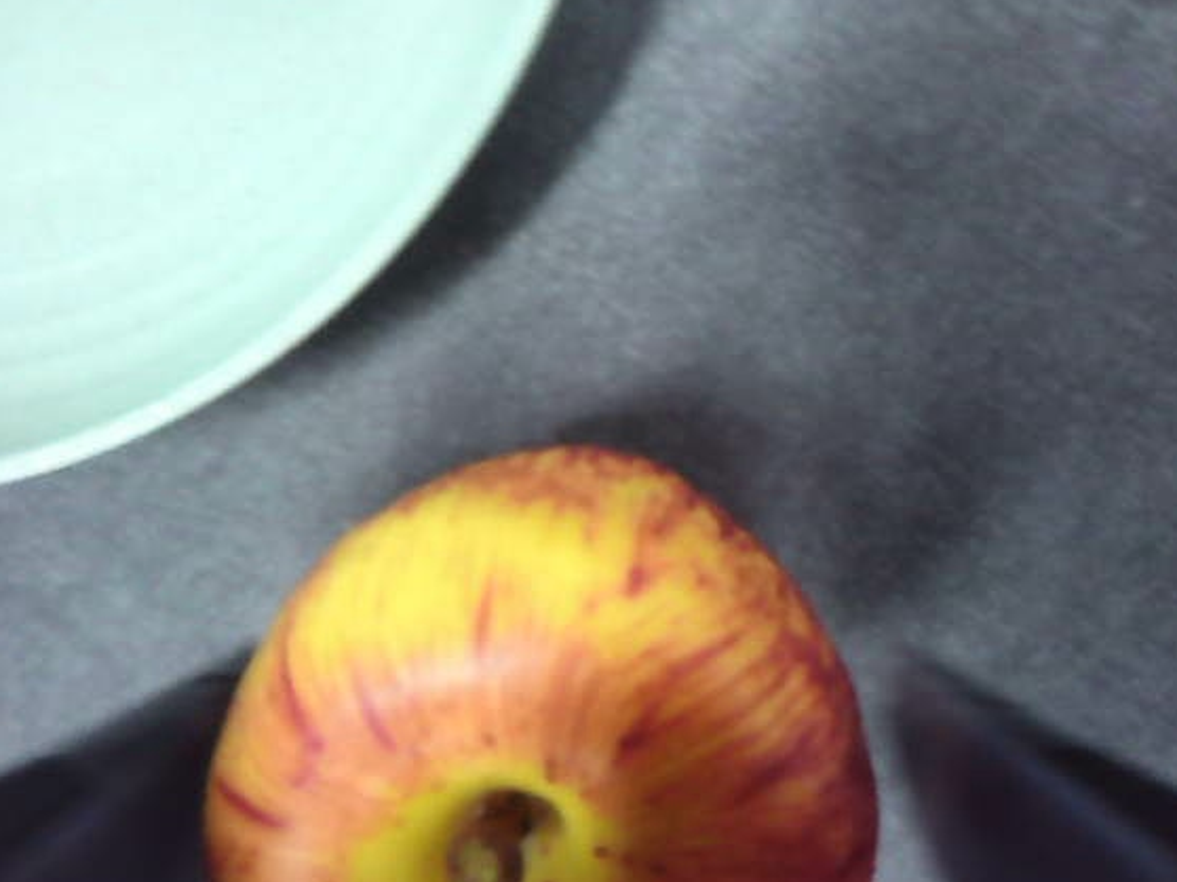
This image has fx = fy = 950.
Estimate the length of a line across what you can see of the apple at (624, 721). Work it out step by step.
True size ~ 6.2 cm
Opposite edges: (226, 721), (859, 721)
Size in pixels = 859 - 226 = 633 px
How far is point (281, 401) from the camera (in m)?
0.146
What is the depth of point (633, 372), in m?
0.142
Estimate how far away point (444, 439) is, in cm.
14.5
